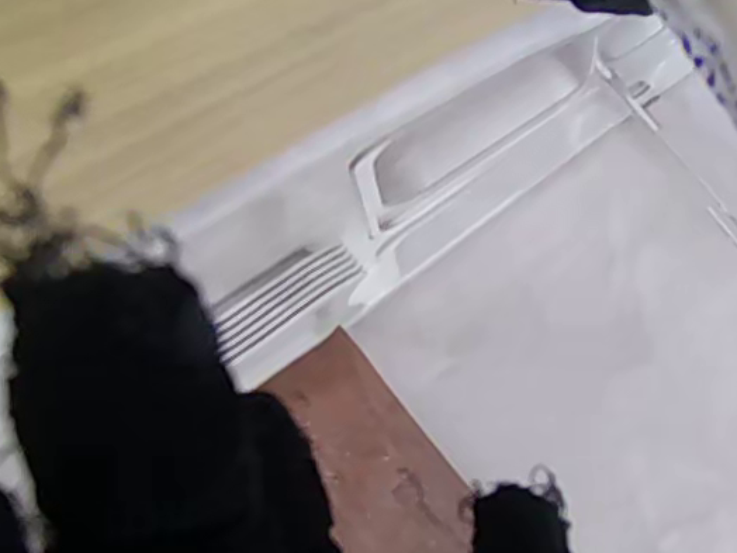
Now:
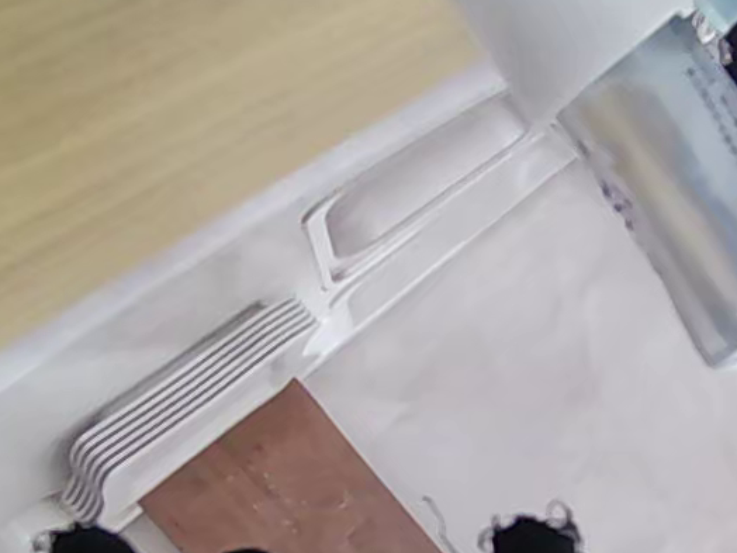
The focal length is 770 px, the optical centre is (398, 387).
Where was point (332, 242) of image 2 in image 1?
[380, 190]
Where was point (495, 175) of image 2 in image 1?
[548, 129]
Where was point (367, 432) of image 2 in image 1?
[411, 387]
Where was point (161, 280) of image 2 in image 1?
[205, 225]
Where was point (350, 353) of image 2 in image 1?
[396, 304]
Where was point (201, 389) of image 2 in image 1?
[244, 336]
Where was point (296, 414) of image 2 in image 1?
[340, 363]
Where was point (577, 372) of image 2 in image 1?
[628, 334]
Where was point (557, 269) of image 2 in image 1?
[610, 228]
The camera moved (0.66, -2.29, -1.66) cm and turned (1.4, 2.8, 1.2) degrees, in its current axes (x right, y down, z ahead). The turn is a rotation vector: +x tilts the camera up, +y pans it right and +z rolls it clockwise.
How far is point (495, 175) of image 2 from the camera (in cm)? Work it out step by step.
Same point in image 1: (548, 129)
Lens distortion: small
Corrected for the turn = (548, 129) rotated by (-1.4, -2.8, -1.2) degrees = (503, 149)
Shift in y = 149 - 175 = -26 px
Pixels from centre = 149 - 387 = -238 px
Depth = (focal length * move down - pixels from centre * move ahead) / shift = (770 * (-2.29) - (-238) * (-1.66)) / (-26) = (-1763.3 - 395.08) / (-26) = -2158.38 / (-26) = 83.0 cm
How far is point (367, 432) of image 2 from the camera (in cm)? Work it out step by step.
Same point in image 1: (411, 387)
Lens distortion: small
Corrected for the turn = (411, 387) rotated by (-1.4, -2.8, -1.2) degrees = (374, 406)
Shift in y = 406 - 432 = -26 px
Pixels from centre = 406 - 387 = 19 px
Depth = (focal length * move down - pixels from centre * move ahead) / shift = (770 * (-2.29) - 19 * (-1.66)) / (-26) = (-1763.3 - (-31.54)) / (-26) = -1731.76 / (-26) = 66.6 cm
